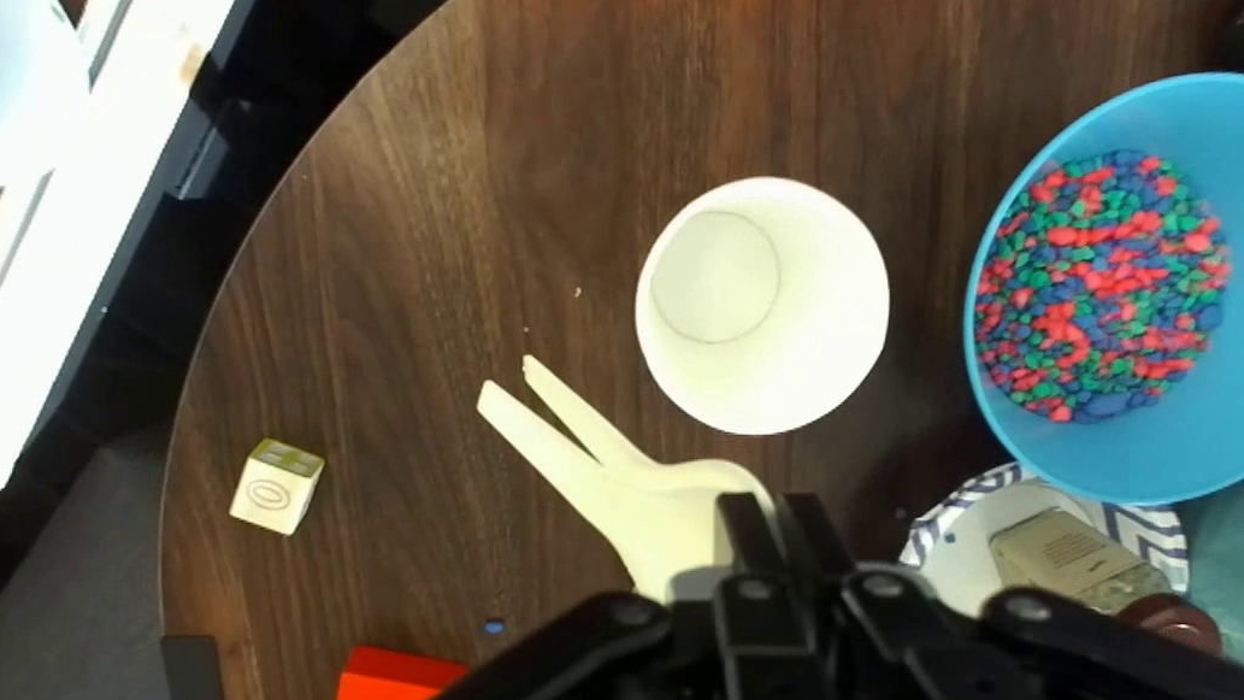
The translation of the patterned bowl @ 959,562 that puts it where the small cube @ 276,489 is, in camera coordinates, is 334 mm to the left, 40 mm up and 53 mm back.
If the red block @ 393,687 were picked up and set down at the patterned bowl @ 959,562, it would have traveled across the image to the right.
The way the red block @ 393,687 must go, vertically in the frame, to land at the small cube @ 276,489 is up.
